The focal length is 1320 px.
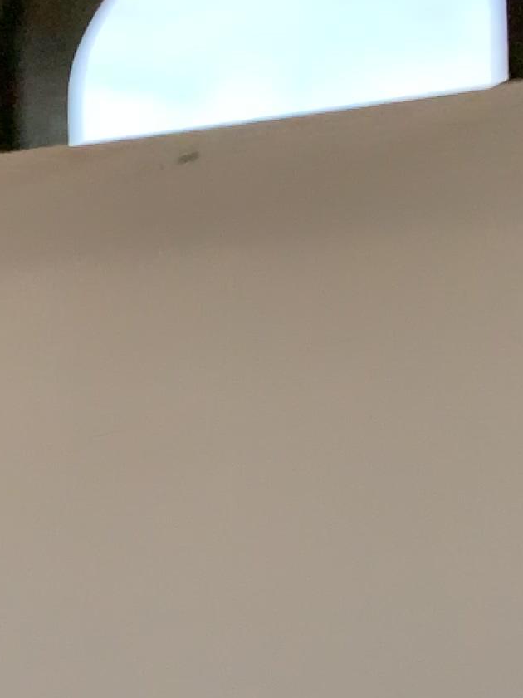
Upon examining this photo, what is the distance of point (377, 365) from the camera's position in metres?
1.54

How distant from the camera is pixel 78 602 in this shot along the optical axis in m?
1.63

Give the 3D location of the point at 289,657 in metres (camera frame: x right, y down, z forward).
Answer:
(0.03, 0.36, 1.53)

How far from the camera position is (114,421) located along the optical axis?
5.39 ft

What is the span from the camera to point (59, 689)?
163cm

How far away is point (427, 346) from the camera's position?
4.99ft

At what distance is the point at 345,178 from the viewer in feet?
5.18

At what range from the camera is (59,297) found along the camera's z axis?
169cm

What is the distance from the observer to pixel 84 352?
1667mm

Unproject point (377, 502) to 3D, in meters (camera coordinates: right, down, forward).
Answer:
(0.13, 0.18, 1.52)

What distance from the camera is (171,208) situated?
1651mm
